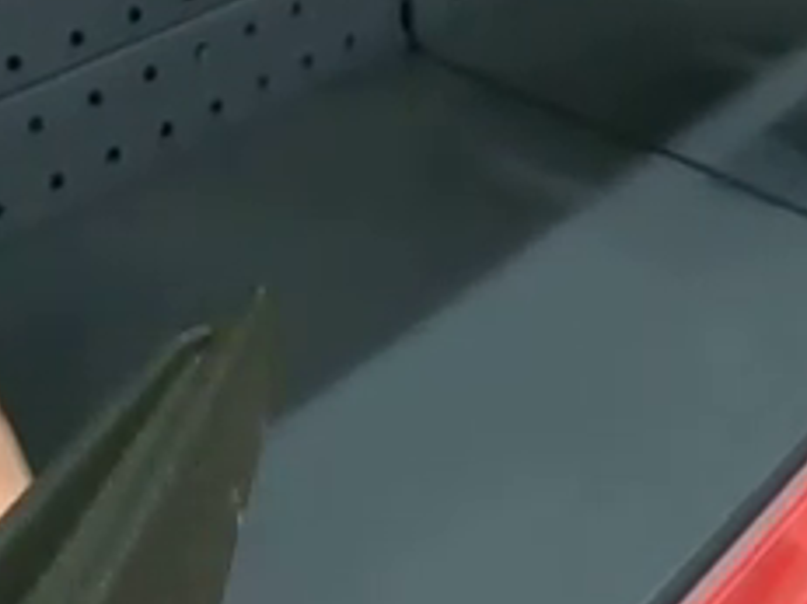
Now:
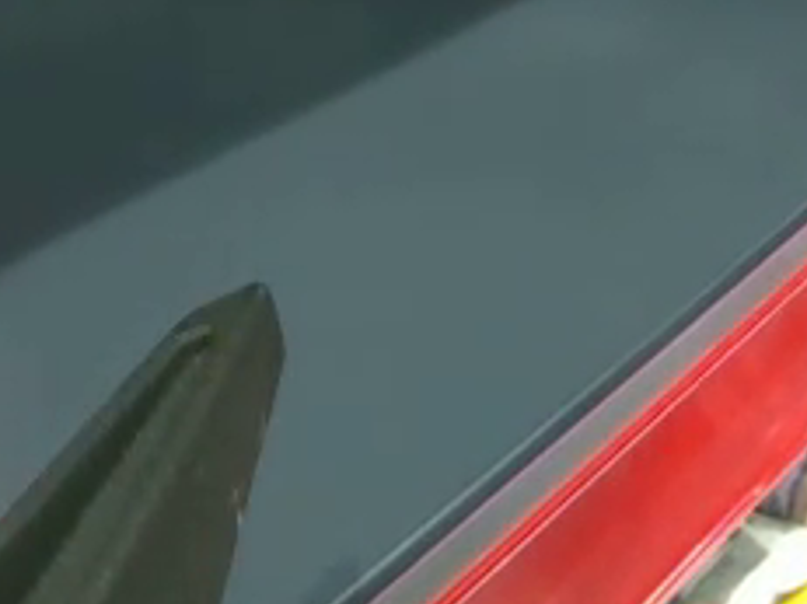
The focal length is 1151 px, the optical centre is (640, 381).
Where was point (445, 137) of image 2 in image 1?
[481, 384]
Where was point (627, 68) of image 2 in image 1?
[632, 310]
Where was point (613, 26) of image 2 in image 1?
[620, 263]
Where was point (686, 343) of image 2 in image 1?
[681, 602]
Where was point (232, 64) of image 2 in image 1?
[297, 299]
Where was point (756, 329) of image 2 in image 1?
[737, 582]
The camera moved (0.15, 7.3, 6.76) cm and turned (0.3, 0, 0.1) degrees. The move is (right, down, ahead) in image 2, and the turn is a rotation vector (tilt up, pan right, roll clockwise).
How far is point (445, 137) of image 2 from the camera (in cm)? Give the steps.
Match in image 1: (481, 384)
Lens distortion: small
Corrected for the turn = (481, 384) rotated by (-0.3, 0, -0.1) degrees = (481, 390)
Disparity in y = 390 - 137 = 253 px
Pixels from centre = 390 - 381 = 9 px
Depth = (focal length * move down - pixels from centre * move ahead) / disparity = (1151 * 7.3 - 9 * 6.76) / 253 = (8402.3 - 60.84) / 253 = 8341.46 / 253 = 33.0 cm
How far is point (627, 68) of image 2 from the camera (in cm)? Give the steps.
Match in image 1: (632, 310)
Lens distortion: small
Corrected for the turn = (632, 310) rotated by (-0.3, 0, -0.1) degrees = (632, 316)
Disparity in y = 316 - 68 = 248 px
Pixels from centre = 316 - 381 = -65 px
Depth = (focal length * move down - pixels from centre * move ahead) / disparity = (1151 * 7.3 - (-65) * 6.76) / 248 = (8402.3 - (-439.4)) / 248 = 8841.7 / 248 = 35.7 cm
